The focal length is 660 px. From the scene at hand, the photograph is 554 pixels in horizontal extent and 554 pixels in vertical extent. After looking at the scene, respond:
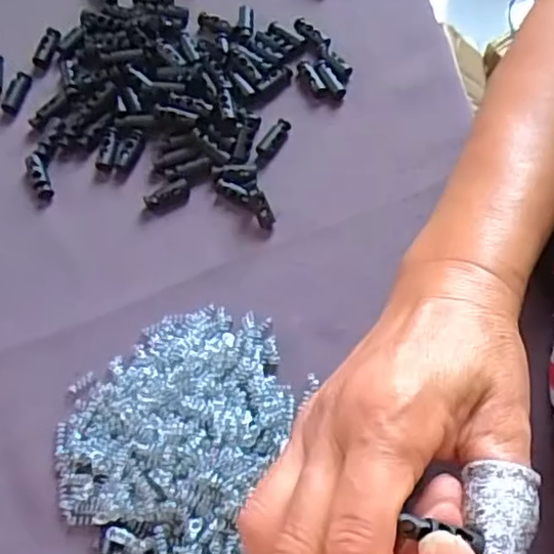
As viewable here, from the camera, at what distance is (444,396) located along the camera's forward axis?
203mm

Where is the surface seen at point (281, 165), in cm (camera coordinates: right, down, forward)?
(0.3, -6.2, 37.5)

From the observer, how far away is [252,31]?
0.41 meters

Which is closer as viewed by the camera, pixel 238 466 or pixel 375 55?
pixel 238 466

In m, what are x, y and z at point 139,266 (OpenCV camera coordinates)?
(-0.071, -0.005, 0.357)

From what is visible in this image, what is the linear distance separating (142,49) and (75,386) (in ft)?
0.64

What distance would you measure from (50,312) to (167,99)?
13.1cm

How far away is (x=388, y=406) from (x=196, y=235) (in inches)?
7.60

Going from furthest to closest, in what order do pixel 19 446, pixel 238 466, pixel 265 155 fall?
pixel 265 155
pixel 19 446
pixel 238 466

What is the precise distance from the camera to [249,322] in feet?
1.09

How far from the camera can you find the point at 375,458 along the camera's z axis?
189mm

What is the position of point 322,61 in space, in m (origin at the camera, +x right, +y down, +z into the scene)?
(0.027, -0.126, 0.392)

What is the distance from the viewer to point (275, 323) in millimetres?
335

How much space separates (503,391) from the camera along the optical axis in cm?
21.4

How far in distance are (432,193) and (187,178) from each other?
0.443 feet

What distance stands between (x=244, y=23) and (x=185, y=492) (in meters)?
0.28

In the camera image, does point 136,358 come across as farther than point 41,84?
No

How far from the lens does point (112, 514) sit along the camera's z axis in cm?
29.4

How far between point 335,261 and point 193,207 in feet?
0.27

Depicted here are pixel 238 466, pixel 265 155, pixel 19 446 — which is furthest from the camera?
pixel 265 155

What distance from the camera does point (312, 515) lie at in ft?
0.65

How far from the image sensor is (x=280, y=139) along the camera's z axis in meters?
0.38

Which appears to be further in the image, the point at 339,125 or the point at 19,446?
the point at 339,125
